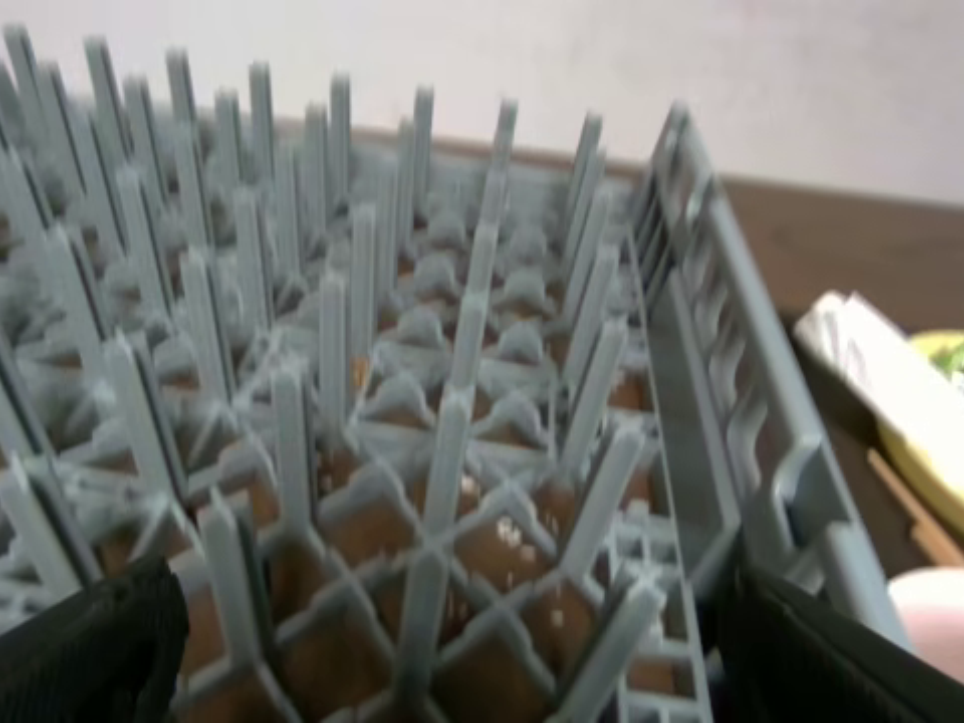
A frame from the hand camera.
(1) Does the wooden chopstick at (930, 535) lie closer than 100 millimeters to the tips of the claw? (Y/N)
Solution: N
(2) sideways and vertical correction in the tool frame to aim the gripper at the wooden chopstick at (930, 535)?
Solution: right: 215 millimeters, down: 125 millimeters
